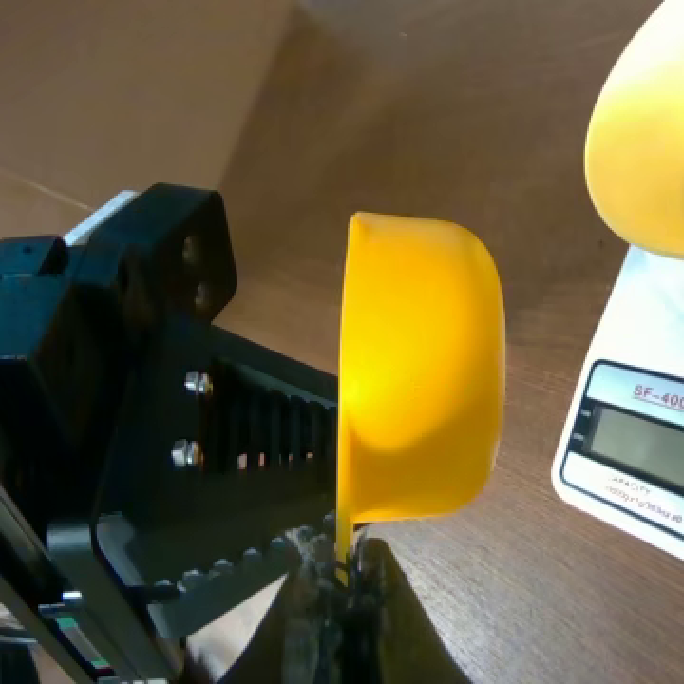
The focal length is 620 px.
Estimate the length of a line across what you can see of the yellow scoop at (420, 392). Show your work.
True size: about 5.2 cm
Opposite edges: (418, 515), (424, 221)
Apparent size = sqrt((424 - 418)^2 + (515 - 221)^2) = 294 px
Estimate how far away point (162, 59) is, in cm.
83.0
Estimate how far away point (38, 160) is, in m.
0.786
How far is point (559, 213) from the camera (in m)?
0.343
